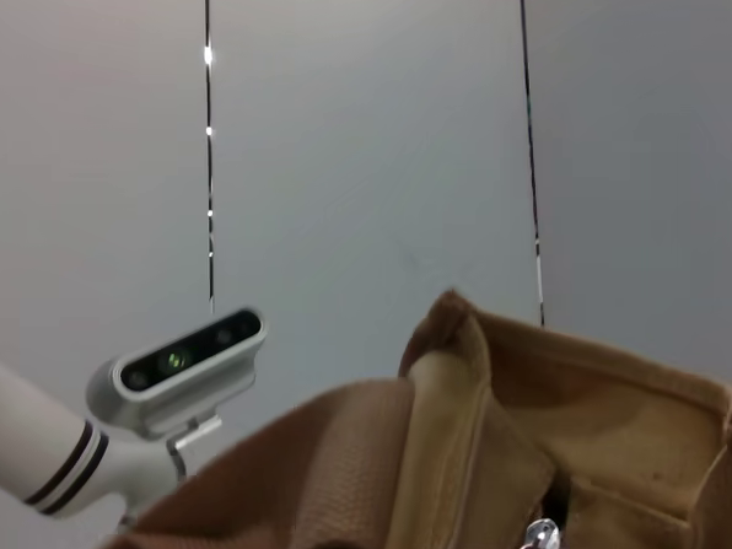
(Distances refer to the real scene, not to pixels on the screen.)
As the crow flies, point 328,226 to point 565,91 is 33.0 cm.
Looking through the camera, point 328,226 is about 88.3 cm away.
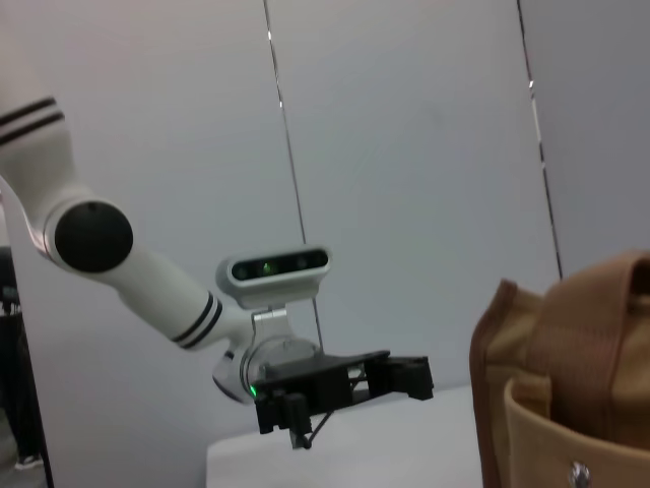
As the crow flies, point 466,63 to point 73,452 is 82.5 cm.
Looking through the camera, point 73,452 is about 87.0 cm away.
